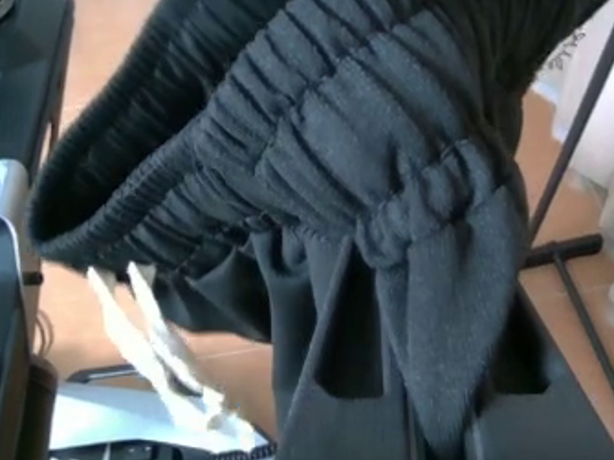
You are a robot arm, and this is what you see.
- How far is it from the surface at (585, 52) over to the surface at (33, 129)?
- 47.9 in
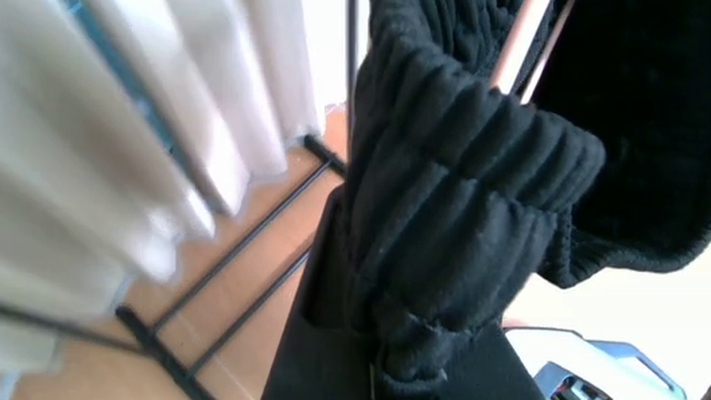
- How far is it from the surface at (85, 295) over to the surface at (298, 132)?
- 29.8 in
